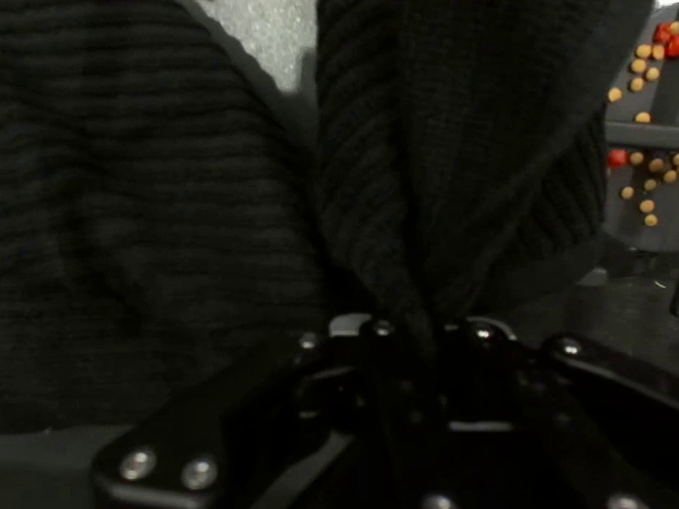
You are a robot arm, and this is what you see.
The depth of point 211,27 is 0.201 m.
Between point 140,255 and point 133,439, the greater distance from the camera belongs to point 140,255.
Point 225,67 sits 0.196 m from the camera.
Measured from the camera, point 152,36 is 0.189 m away.
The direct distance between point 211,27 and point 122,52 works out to 0.035 m.
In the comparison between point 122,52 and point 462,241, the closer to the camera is point 462,241.
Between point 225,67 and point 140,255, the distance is 0.077 m.
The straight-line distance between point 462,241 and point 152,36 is 0.134 m.
